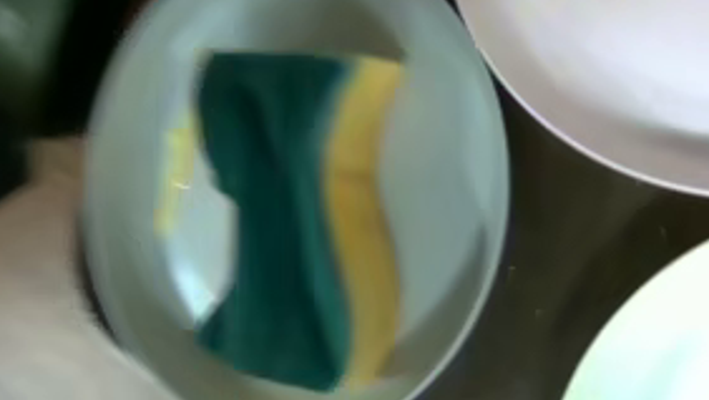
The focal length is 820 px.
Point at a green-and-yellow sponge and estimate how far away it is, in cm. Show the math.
Position in the image: (300, 328)
Opposite edges: (296, 383), (299, 56)
Apparent span = √((299 − 296)² + (383 − 56)²) = 327 px
Real span ≈ 11.1 cm
Distance from the camera = focal length × real span / apparent span = 820 × 11.1 / 327 = 27.8 cm
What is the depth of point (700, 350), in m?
0.23
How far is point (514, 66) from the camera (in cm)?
25.7
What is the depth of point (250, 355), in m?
0.28
